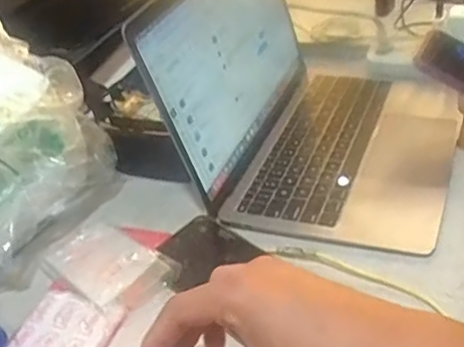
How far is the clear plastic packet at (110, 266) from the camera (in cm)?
54.7
